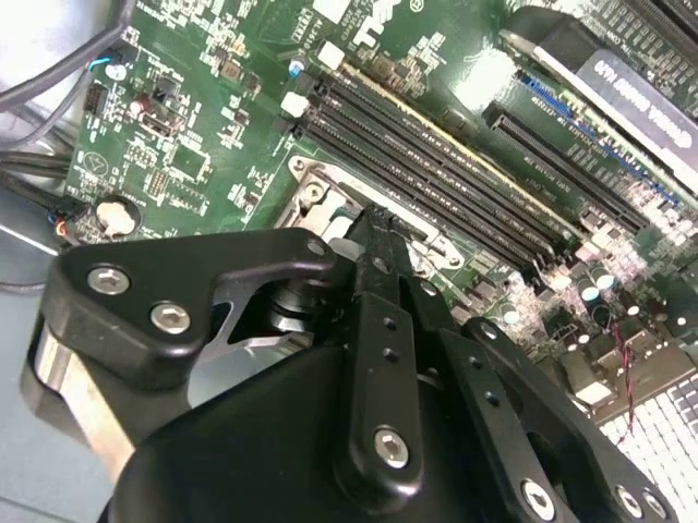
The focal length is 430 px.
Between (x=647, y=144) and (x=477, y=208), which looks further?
(x=477, y=208)

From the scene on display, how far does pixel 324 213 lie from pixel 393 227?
0.200 feet

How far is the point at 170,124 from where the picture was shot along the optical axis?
18.8 cm

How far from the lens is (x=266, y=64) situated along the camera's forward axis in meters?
0.179

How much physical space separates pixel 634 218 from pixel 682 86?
2.17 inches

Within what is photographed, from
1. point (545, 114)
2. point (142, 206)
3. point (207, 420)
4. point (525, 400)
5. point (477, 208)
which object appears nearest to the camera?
point (207, 420)

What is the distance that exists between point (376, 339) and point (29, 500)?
0.544 feet

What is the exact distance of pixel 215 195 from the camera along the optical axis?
217 millimetres

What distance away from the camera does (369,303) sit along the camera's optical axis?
9.5 cm

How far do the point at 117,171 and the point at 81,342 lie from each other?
0.175 metres

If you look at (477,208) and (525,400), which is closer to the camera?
(525,400)

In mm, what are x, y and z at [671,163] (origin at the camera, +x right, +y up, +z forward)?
(89, 26, 117)

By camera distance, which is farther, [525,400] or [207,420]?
[525,400]

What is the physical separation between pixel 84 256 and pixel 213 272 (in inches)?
0.86

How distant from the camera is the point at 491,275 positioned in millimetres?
229

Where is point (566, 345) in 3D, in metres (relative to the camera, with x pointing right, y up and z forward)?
(0.122, -0.048, 0.240)

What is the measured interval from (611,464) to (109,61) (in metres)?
0.206

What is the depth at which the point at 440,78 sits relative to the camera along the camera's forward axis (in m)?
0.176

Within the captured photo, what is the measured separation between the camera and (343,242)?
0.130 m

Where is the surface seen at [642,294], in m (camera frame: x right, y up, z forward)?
(0.157, -0.019, 0.227)

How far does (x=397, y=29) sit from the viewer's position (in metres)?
0.167

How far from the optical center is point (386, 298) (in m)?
0.107

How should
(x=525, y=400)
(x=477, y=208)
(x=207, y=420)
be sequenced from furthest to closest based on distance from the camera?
(x=477, y=208) > (x=525, y=400) > (x=207, y=420)
